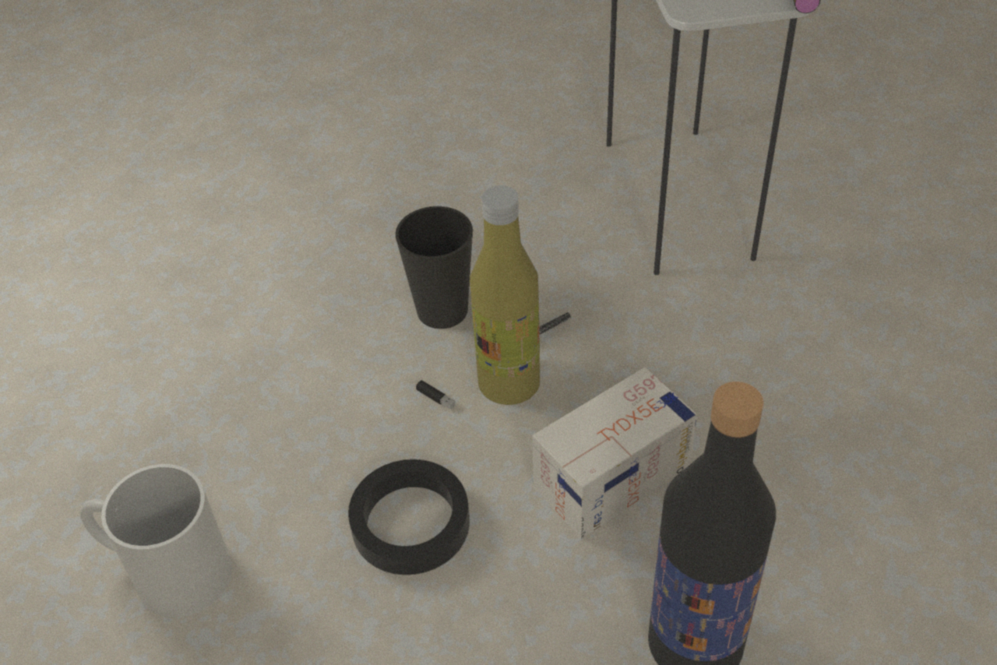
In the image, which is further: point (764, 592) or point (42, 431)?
point (42, 431)

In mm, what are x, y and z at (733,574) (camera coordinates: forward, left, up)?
(781, -158, -162)

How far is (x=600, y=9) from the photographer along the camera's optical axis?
1551 mm

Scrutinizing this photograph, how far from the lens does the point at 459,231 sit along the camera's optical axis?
1.135 m

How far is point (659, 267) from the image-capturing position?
3.934 feet

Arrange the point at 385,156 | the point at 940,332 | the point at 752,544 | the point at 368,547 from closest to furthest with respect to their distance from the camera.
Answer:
the point at 752,544 → the point at 368,547 → the point at 940,332 → the point at 385,156

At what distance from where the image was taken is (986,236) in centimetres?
122.7

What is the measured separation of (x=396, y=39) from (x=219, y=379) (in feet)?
1.957

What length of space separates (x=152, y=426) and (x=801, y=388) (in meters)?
0.614

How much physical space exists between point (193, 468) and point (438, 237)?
322 mm

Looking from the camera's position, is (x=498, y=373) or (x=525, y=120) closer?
(x=498, y=373)

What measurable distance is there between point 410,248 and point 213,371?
0.229 metres

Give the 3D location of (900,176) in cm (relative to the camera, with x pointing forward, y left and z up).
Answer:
(129.7, -44.9, 17.4)

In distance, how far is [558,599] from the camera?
955 mm

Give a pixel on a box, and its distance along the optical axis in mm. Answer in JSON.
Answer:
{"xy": [613, 451], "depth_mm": 960}

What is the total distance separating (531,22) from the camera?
153.6cm

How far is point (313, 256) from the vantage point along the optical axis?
124.6 cm

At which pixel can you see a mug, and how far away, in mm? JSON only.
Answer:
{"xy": [155, 518], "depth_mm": 976}

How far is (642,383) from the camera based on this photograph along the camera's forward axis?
1.008m
